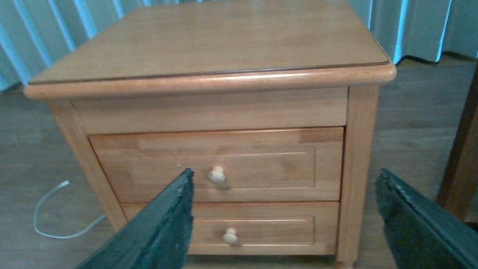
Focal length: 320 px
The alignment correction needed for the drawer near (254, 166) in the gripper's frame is 0.008 m to the left and 0.245 m down.
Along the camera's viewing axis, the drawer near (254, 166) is 0.471 m out.
